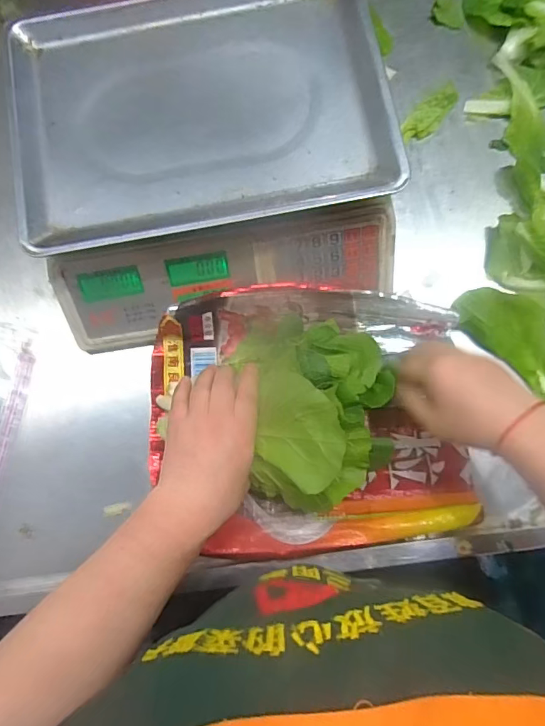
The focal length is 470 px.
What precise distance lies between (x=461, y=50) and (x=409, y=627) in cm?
60.5

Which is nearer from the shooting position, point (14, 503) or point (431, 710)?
point (431, 710)

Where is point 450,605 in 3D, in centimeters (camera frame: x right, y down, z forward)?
(9.2, 12.5, 24.7)

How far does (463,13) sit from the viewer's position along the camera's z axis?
1.823ft

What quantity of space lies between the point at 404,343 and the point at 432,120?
25.8cm

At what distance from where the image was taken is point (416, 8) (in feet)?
1.83

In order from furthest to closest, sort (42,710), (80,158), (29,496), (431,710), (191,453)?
(29,496) → (80,158) → (191,453) → (42,710) → (431,710)

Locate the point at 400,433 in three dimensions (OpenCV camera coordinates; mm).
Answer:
(127, 71, 476)

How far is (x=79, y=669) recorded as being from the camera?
0.28 metres

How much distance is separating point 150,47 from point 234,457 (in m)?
0.39

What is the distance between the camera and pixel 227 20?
45.0 centimetres

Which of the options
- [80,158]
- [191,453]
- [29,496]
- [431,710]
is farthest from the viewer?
[29,496]

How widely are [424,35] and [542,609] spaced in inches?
28.11

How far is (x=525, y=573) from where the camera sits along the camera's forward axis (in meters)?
0.63

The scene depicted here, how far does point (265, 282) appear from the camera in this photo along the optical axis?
1.516 feet

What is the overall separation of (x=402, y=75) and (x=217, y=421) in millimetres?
445

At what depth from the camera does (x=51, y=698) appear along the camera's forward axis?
0.882 feet

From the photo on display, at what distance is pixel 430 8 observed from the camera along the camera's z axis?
1.833ft

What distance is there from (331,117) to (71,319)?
308 millimetres

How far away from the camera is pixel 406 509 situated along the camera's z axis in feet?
1.46

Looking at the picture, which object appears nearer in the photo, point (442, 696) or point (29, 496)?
point (442, 696)

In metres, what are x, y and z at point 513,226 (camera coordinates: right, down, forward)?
(0.250, -0.141, 0.502)

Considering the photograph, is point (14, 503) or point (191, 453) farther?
point (14, 503)
